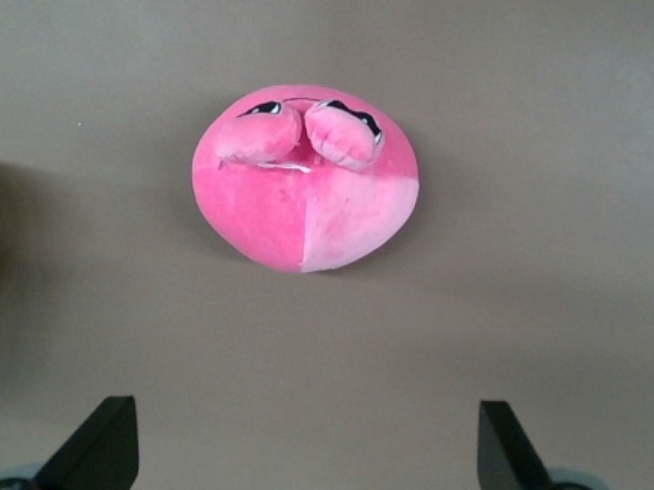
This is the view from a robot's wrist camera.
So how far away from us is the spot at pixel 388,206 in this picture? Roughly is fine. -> Approximately 46 centimeters
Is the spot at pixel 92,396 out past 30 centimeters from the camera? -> Yes
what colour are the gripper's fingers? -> they're black.
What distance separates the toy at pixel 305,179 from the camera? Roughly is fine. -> Approximately 42 centimeters
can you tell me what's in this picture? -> a round plush toy with a cartoonish face sits on a plain surface, with two dark gripper fingers poking in at the bottom.
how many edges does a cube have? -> a cube has 12 edges.
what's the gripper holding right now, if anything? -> nothing, it's empty
